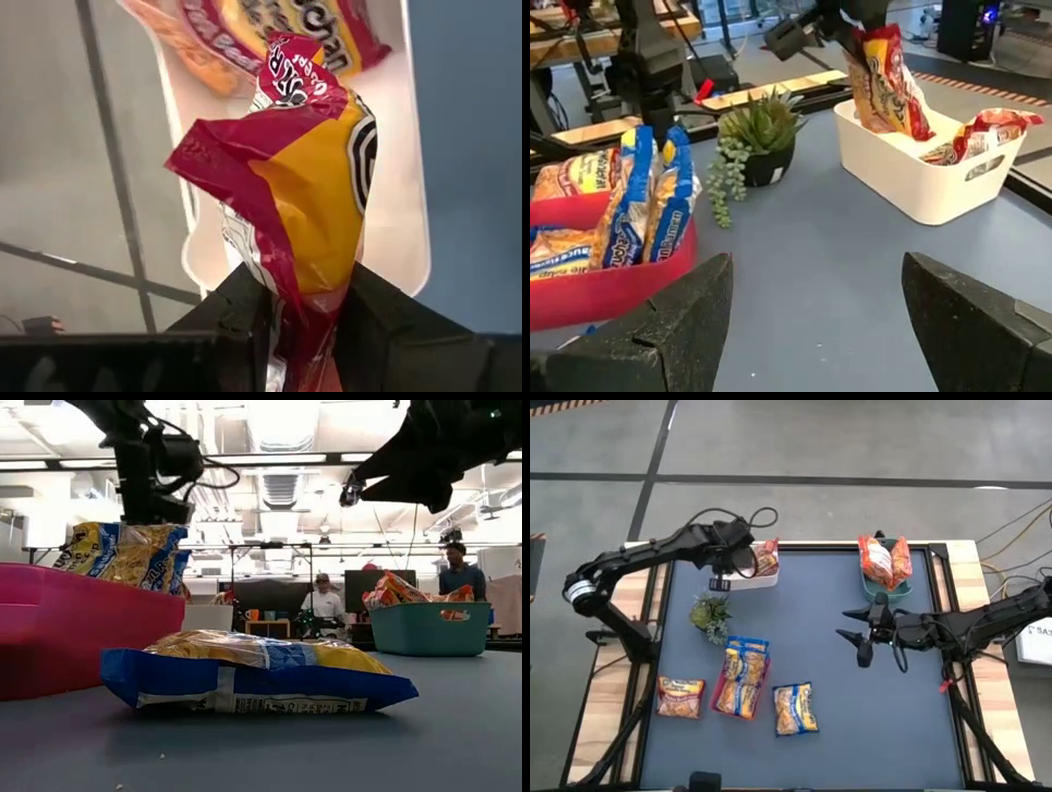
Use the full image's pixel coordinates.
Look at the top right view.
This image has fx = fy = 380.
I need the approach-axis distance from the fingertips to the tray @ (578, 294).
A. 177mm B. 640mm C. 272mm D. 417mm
A. 177mm

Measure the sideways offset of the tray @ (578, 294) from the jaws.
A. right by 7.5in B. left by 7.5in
B. left by 7.5in

